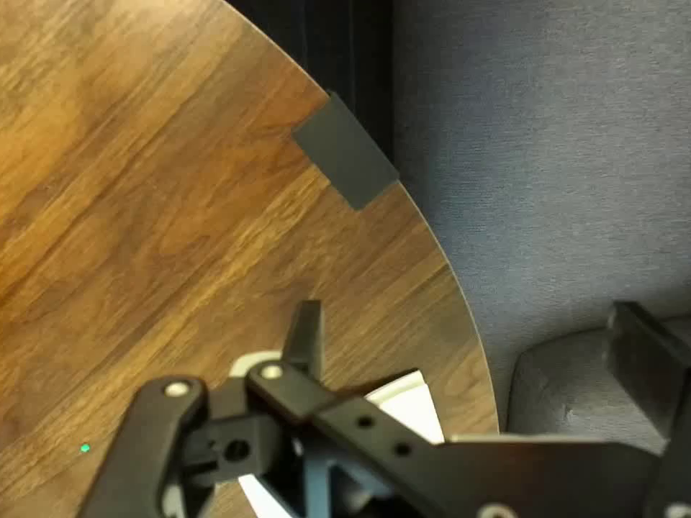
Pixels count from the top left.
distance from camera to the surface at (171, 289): 262 mm
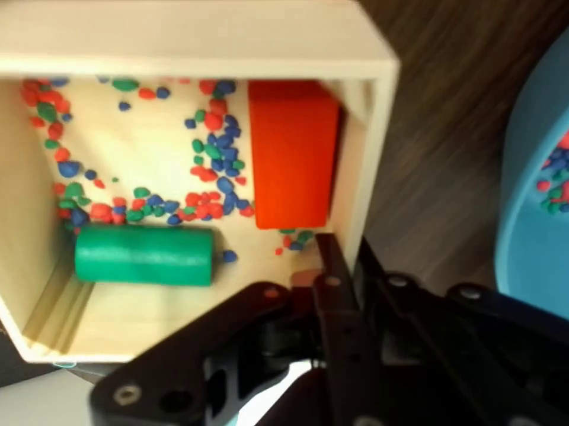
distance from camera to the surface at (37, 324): 177 mm
